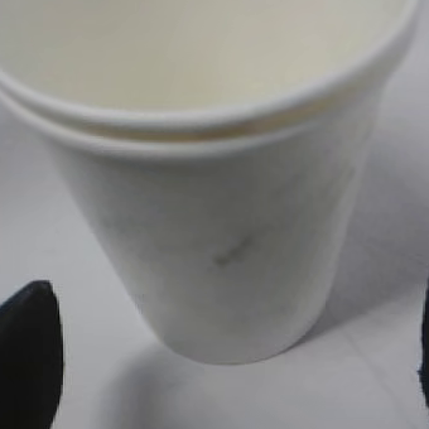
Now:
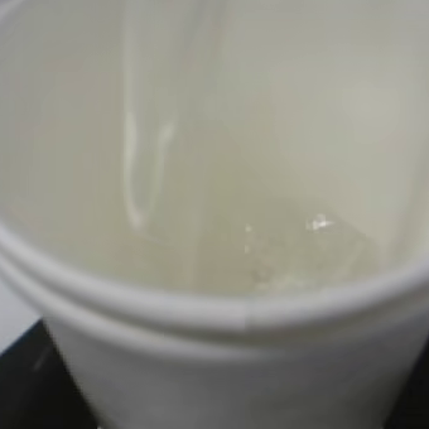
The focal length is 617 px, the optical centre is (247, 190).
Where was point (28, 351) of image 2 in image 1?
on the gripper
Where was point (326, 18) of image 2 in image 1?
out of view
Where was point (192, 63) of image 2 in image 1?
out of view
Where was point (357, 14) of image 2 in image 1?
out of view
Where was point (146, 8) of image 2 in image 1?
out of view
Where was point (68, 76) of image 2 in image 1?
out of view
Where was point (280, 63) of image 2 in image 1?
out of view
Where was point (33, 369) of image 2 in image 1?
on the gripper
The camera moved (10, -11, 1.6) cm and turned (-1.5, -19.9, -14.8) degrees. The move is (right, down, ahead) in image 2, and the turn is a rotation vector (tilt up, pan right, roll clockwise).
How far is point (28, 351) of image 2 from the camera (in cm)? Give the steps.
Same point in image 1: it moves with the camera, so can't triangulate
Depth by eye ≈ 9.1 cm
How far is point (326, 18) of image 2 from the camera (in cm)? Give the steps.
Same point in image 1: out of view, so can't triangulate
Depth by eye ≈ 10.5 cm
